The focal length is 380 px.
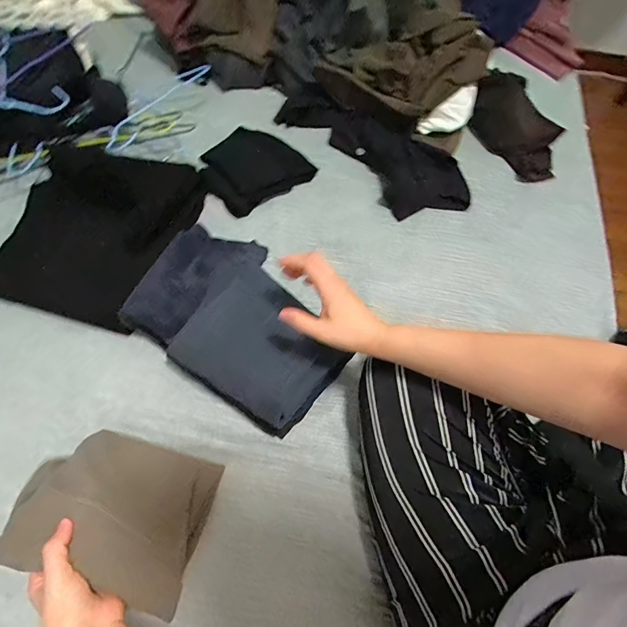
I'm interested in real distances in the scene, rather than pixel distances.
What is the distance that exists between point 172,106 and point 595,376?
2.631ft

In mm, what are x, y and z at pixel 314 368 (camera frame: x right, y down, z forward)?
(1, 71, 498)

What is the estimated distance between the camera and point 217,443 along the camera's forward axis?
1.736ft

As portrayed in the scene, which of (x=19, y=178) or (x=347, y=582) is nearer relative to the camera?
(x=347, y=582)

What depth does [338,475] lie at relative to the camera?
1.734 ft

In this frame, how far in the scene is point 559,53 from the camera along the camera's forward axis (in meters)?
0.917

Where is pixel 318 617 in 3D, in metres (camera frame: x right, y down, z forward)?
(0.006, 0.376, 0.475)

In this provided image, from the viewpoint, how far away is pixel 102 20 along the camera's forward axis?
89.8 cm

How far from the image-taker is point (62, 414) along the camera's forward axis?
0.547 metres

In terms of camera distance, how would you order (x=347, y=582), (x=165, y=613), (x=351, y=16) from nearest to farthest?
(x=165, y=613), (x=347, y=582), (x=351, y=16)

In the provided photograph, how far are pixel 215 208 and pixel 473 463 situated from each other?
0.573m

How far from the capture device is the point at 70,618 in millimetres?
331

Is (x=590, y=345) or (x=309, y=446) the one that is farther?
(x=309, y=446)

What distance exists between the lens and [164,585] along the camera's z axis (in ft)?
1.276

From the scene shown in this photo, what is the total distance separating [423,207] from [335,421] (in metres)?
0.438

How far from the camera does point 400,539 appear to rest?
43.5 centimetres

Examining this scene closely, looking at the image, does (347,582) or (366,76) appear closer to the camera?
(347,582)

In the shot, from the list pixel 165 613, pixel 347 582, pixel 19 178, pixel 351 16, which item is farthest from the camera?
pixel 351 16

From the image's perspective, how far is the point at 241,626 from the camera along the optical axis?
1.502 feet

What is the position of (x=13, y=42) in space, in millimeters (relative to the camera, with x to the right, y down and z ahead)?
(-554, -502, 710)

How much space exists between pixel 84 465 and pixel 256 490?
0.207m

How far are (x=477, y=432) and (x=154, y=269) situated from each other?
0.489 m

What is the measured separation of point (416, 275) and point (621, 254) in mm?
1179
